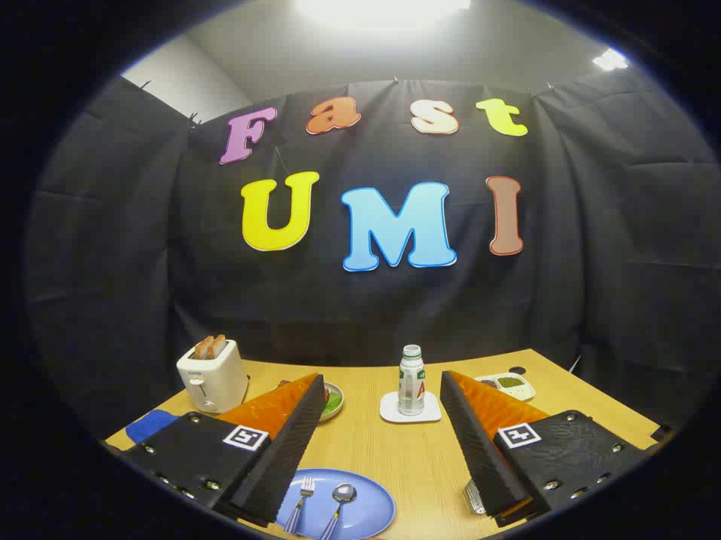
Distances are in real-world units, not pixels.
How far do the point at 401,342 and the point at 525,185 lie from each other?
778 mm

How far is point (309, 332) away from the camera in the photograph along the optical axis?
79.1 centimetres

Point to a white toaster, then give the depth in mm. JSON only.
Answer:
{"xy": [212, 373], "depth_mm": 435}

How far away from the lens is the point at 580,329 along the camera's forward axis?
0.686m

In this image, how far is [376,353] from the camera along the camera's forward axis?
0.771 metres

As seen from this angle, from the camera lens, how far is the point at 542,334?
2.331ft

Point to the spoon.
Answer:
[343,497]

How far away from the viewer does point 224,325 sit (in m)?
0.829

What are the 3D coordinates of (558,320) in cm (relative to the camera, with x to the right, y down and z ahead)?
(74.3, 21.4, 70.0)

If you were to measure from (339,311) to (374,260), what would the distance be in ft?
0.715

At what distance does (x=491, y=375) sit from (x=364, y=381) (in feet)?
1.254

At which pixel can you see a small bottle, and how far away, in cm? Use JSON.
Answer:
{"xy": [411, 381], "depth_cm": 45.2}

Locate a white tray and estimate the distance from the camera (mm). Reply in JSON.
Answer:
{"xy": [509, 385], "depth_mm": 478}

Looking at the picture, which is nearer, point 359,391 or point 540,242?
point 359,391

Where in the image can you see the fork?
(304, 492)

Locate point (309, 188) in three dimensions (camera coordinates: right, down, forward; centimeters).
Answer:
(-17.7, -31.5, 78.2)

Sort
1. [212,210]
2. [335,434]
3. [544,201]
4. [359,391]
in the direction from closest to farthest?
[335,434] < [359,391] < [544,201] < [212,210]

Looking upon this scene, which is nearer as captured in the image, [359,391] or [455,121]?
[359,391]

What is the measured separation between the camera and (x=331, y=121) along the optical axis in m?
0.774

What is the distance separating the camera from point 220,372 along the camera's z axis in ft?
1.487

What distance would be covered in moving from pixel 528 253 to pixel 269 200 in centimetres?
92.3

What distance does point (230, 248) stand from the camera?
0.817 meters

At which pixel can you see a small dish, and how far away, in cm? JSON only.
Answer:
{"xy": [333, 401], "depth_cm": 51.7}
